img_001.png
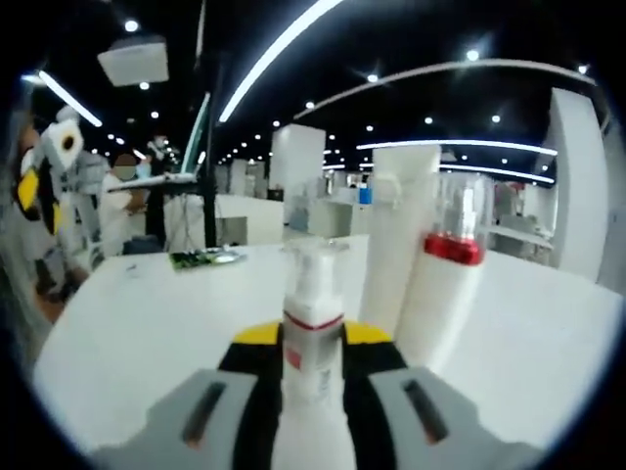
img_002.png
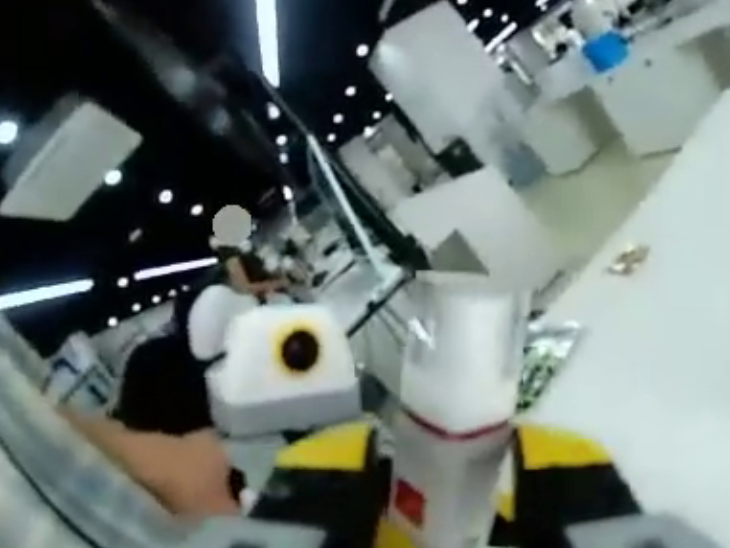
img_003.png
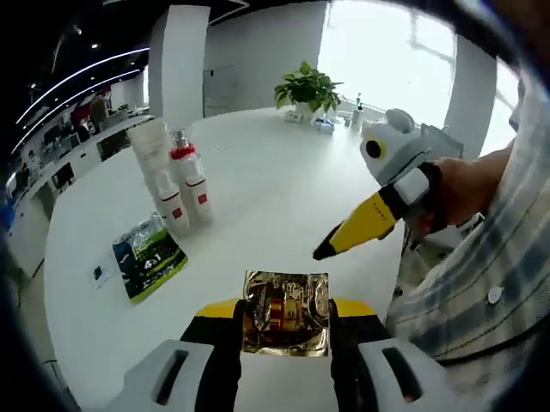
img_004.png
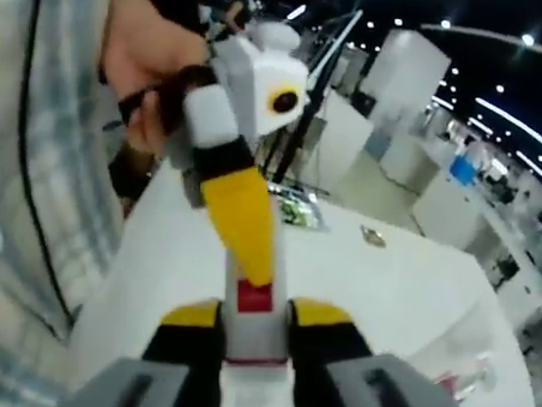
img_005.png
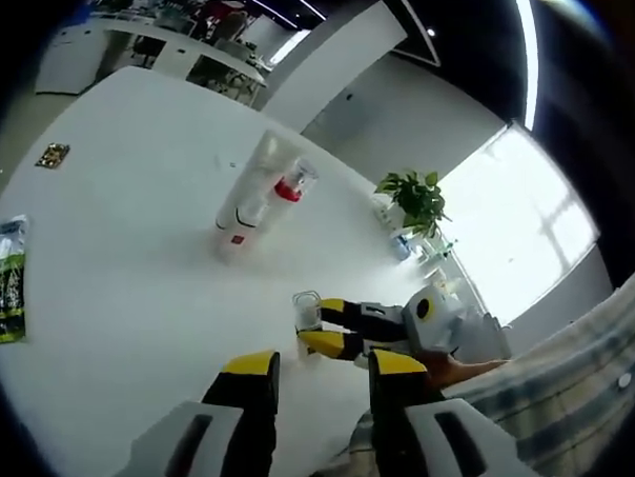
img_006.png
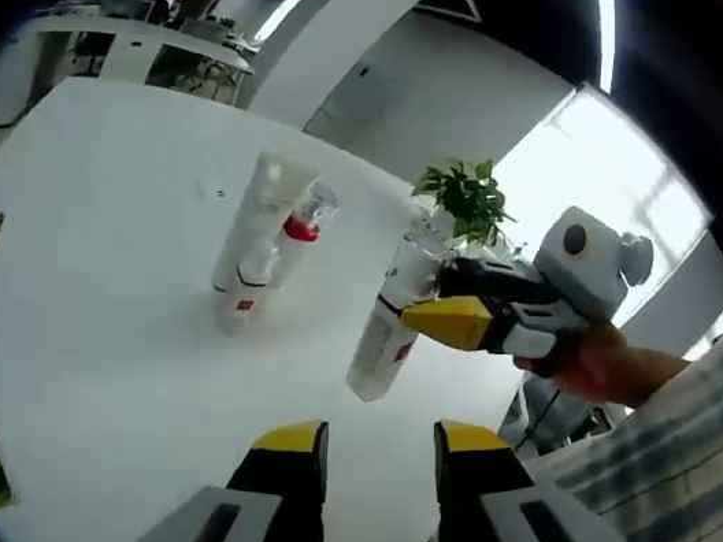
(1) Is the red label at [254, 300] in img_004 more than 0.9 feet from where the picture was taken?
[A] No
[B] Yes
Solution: A
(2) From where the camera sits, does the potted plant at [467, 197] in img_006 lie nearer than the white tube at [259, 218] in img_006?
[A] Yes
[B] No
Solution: B
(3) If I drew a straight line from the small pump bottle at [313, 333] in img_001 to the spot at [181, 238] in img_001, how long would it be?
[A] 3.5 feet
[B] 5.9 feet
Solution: B
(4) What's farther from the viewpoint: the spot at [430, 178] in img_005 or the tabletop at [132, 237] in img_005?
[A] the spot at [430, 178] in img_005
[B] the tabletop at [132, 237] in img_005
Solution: A
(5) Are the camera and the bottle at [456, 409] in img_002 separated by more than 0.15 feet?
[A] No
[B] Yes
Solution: B
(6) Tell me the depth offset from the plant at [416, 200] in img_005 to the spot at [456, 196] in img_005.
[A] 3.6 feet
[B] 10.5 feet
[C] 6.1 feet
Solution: A
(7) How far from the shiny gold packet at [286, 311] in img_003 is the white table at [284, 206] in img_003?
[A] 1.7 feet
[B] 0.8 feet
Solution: B
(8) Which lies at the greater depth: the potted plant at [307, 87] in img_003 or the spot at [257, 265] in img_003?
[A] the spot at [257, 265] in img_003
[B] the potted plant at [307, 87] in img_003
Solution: B
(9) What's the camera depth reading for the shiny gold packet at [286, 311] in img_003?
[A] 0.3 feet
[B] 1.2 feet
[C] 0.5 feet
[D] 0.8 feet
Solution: A
